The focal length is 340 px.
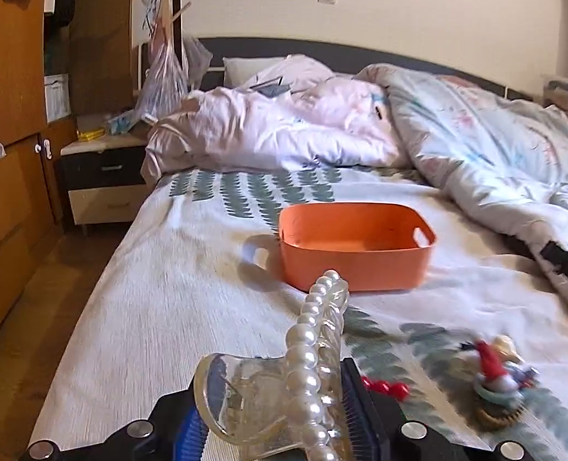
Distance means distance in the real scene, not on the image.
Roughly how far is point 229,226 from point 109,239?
1085 millimetres

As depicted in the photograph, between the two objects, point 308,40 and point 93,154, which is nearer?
point 93,154

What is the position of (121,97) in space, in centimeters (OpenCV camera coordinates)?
(-76.1, -66.2, 141.6)

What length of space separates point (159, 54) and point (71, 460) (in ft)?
4.35

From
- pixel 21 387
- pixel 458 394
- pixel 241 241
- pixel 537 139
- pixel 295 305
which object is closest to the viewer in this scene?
pixel 458 394

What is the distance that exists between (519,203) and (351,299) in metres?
0.46

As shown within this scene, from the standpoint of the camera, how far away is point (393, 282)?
403mm

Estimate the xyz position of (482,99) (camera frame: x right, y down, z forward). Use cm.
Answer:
(81.4, -57.2, 117.1)

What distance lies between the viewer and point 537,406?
22.7cm

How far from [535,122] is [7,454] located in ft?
7.20

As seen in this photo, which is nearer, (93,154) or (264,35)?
(93,154)

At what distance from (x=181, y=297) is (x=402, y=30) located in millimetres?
1734

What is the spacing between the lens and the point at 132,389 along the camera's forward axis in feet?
0.84

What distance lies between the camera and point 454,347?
0.32 m

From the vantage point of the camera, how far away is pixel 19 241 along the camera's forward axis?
839 mm

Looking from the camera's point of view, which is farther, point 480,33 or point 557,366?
point 480,33

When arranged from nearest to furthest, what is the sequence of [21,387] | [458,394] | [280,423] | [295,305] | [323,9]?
[280,423] < [458,394] < [295,305] < [21,387] < [323,9]

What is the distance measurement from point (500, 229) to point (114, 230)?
58.44 inches

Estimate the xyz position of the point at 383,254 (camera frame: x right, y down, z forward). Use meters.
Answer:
(0.113, 0.025, 0.376)

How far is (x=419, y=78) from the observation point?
1.09 metres

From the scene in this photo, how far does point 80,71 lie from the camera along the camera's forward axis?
133.6 centimetres

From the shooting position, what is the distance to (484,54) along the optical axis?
5.003 ft

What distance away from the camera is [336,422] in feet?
0.27
